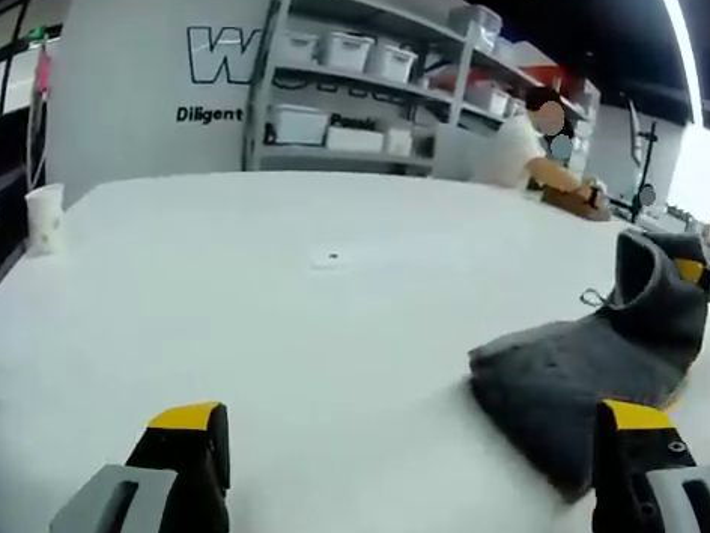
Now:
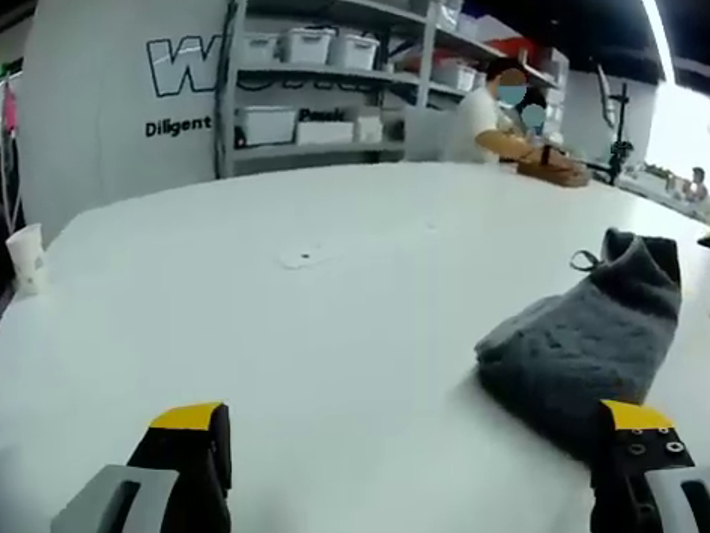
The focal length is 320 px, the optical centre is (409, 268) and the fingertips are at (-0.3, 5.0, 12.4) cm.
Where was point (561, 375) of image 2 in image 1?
[552, 394]
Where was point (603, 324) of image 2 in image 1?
[606, 353]
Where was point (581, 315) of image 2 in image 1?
[585, 341]
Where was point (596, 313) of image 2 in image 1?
[600, 341]
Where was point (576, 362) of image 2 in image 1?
[570, 384]
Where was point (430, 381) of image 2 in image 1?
[425, 393]
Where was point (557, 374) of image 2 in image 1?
[547, 392]
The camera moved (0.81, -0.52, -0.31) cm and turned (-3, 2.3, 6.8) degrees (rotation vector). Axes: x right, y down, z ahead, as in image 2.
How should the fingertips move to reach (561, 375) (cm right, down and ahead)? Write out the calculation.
Same point in image 1: (552, 394)
Lens distortion: too large to triangulate
Depth by eye ≈ 18.6 cm
Right of the camera ≈ 10.1 cm
Down from the camera ≈ 7.1 cm
Offset = (right, down, depth) − fingertips = (10.1, 7.1, 18.6) − (-0.3, 5.0, 12.4) = (10.4, 2.1, 6.2) cm
Would the fingertips close on that exact spot? no
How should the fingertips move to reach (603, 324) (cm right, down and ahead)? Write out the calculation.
Same point in image 1: (606, 353)
Lens distortion: too large to triangulate
Depth by eye ≈ 23.8 cm
Right of the camera ≈ 16.9 cm
Down from the camera ≈ 4.9 cm
Offset = (right, down, depth) − fingertips = (16.9, 4.9, 23.8) − (-0.3, 5.0, 12.4) = (17.2, -0.1, 11.4) cm
Would the fingertips close on that exact spot? no
